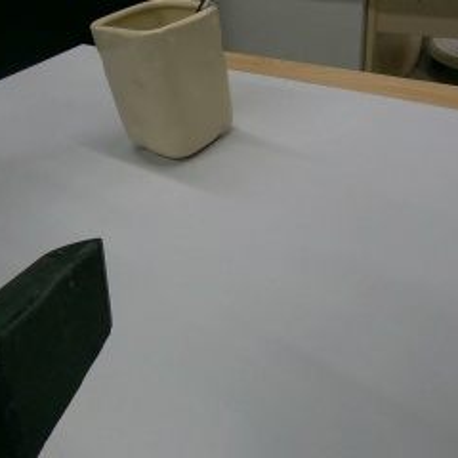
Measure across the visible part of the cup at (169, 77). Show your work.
Physical size ≈ 9.6 cm
Opposite edges: (113, 96), (223, 60)
Size in pixels = √((223 − 113)² + (96 − 60)²) = 116 px
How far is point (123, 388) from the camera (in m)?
0.21
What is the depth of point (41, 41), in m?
1.08
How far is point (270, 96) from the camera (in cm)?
43.7
